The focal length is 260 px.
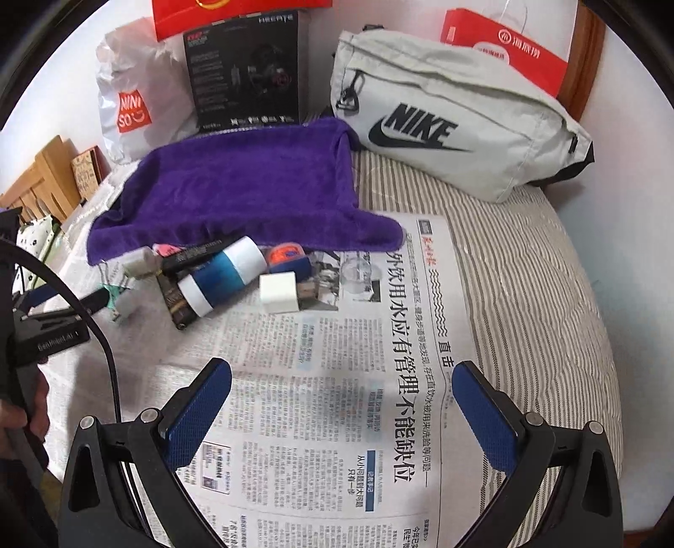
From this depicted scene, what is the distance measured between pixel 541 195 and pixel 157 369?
0.616 meters

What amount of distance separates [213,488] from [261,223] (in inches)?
9.00

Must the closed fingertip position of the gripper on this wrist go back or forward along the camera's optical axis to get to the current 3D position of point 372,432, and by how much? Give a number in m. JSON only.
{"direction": "forward", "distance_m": 0.033}

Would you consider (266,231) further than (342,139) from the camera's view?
No

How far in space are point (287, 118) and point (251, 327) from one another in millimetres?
394

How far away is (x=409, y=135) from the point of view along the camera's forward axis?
29.5 cm

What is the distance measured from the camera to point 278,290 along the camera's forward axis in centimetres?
19.6

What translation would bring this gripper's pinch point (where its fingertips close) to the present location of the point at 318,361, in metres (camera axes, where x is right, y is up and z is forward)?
(-0.019, -0.019, 0.059)

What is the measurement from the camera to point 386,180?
1.055 ft

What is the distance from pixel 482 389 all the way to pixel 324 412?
119mm

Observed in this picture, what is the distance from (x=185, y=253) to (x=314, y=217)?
0.129 m

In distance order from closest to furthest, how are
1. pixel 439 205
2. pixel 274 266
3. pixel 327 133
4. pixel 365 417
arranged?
pixel 365 417
pixel 274 266
pixel 439 205
pixel 327 133

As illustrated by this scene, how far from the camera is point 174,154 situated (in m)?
0.324

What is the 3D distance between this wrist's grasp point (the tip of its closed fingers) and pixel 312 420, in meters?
0.070

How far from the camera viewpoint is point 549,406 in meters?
0.168

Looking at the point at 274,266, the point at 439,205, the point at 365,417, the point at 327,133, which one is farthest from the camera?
the point at 327,133

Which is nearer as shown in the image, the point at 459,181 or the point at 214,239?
the point at 214,239

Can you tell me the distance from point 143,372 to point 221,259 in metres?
0.123

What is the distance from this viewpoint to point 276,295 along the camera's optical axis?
0.194 meters

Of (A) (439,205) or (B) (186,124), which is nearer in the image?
(A) (439,205)

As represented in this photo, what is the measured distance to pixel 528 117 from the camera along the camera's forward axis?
20.6 cm

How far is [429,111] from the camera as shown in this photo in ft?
0.855

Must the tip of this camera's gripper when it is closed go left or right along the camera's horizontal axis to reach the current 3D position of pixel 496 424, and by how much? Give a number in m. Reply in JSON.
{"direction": "right", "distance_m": 0.049}

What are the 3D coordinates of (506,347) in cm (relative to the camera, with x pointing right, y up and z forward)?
(15.2, -5.6, 20.0)

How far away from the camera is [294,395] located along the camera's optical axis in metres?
0.170

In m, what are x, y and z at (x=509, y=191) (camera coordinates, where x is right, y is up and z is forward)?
(0.237, 0.136, 0.294)

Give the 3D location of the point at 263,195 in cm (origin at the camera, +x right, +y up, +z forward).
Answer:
(-9.4, 10.9, 28.6)
